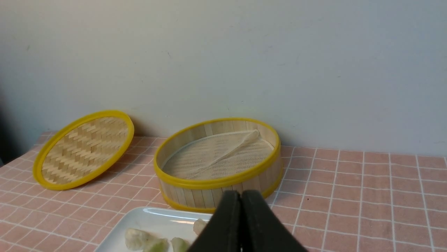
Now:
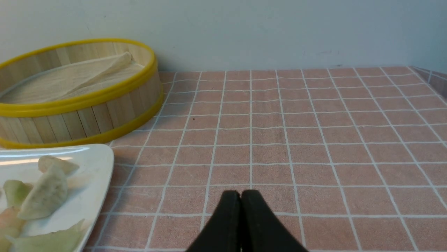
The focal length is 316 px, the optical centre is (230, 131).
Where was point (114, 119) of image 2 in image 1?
hidden
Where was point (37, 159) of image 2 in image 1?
[192, 222]
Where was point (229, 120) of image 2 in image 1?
[339, 205]
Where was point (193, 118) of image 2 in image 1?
[307, 198]
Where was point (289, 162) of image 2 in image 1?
out of view
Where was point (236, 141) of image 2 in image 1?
[345, 229]
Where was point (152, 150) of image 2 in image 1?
hidden
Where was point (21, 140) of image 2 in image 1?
[181, 202]
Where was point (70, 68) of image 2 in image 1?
[212, 139]
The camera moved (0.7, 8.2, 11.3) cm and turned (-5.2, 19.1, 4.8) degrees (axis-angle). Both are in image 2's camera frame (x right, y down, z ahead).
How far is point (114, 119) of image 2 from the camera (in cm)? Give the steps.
In image 1: hidden, so can't triangulate
Depth by eye ≈ 43.3 cm
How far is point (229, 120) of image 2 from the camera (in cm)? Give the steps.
In image 1: (339, 205)
Lens distortion: small
With the camera's turn undone = (339, 205) rotated by (5.2, -19.1, -4.8) degrees = (233, 167)
Shift in y = 167 - 120 = 47 px
Pixels from centre = 167 - 131 = 36 px
Depth = (focal length · move down - pixels from centre · move ahead) / shift = (316 · 8.2 - 36 · 11.3) / 47 = (2591.2 - 406.8) / 47 = 2184.4 / 47 = 46.5 cm
